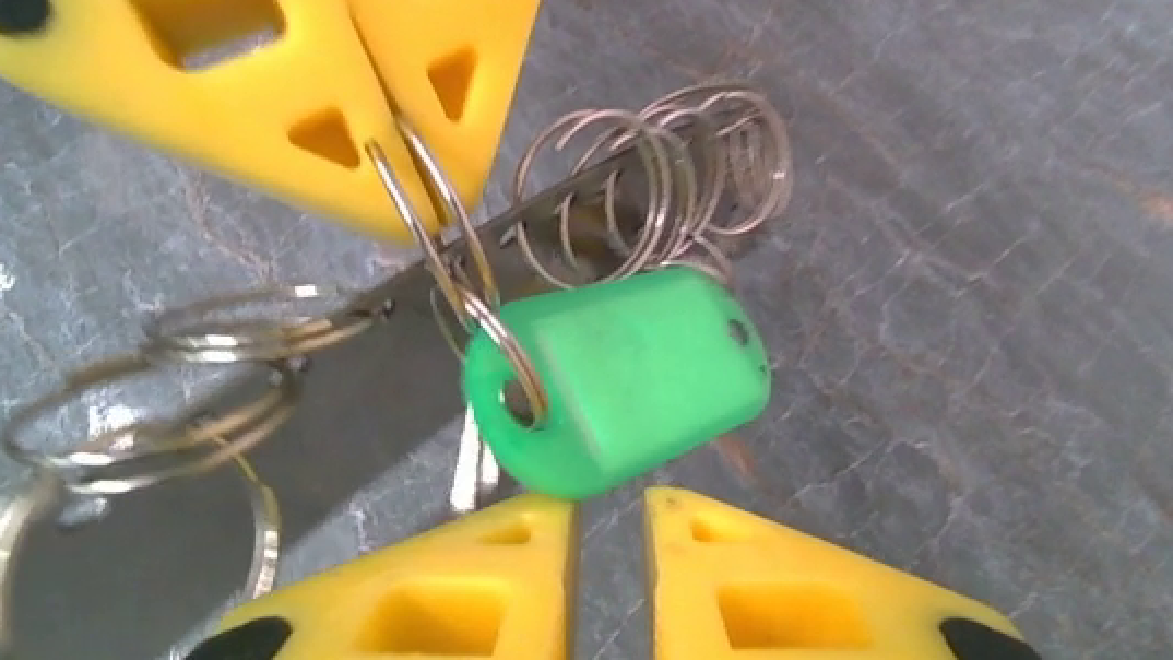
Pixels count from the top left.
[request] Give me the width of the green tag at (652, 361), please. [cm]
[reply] 2
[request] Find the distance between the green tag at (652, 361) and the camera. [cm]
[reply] 10
